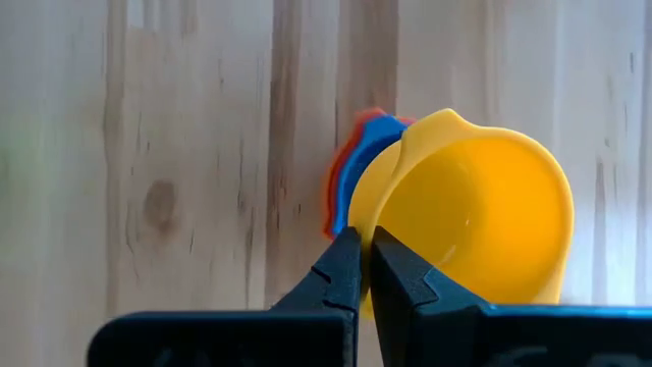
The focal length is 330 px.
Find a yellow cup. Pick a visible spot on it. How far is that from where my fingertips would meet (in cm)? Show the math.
Where the fingertips would meet: pixel (363, 241), depth ≈ 10.9 cm
Yellow cup: pixel (463, 189), depth ≈ 13.7 cm
Forward = object depth − fingertip depth = 13.7 − 10.9 = 2.8 cm
Right of the fingertips ≈ 4.4 cm
Down from the fingertips ≈ -1.7 cm
Straight-line distance = √(forward² + right² + down²) = √(2.8² + 4.4² + (-1.7)²) = 5.5 cm
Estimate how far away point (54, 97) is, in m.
0.192
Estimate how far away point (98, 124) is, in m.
0.197
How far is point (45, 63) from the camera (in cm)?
19.1
